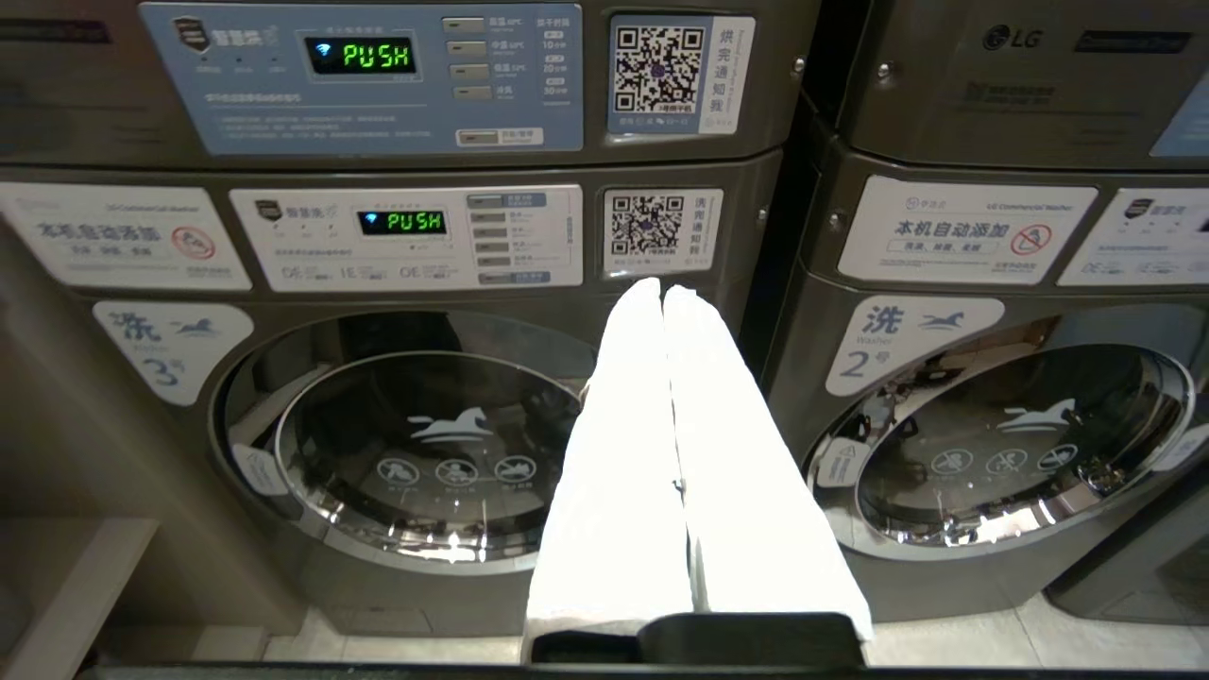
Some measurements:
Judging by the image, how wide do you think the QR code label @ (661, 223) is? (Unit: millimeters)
Close to 100 millimeters.
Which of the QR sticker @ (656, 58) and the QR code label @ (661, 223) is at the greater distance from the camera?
The more distant is the QR code label.
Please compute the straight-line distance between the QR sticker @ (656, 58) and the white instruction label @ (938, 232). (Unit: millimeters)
Straight line: 301 millimeters.
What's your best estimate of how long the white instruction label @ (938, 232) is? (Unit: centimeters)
That's around 19.3 centimeters.
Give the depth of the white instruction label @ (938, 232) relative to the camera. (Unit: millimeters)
About 551 millimeters.
